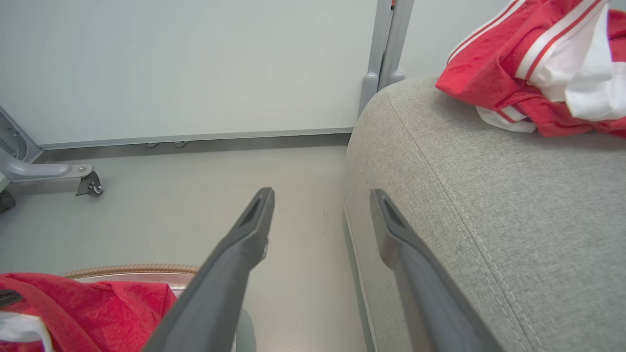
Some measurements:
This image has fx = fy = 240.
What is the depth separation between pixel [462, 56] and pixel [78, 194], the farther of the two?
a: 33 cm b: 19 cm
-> a: 33 cm
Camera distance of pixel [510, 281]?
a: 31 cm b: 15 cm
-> b: 15 cm
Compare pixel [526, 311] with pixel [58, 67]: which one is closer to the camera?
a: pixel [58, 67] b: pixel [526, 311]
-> b: pixel [526, 311]
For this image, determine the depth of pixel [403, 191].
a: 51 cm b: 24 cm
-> b: 24 cm
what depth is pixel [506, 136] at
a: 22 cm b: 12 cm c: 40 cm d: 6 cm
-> a: 22 cm
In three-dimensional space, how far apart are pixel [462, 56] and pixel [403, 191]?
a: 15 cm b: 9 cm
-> a: 15 cm
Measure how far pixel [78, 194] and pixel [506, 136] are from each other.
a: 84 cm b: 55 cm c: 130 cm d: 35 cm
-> a: 84 cm
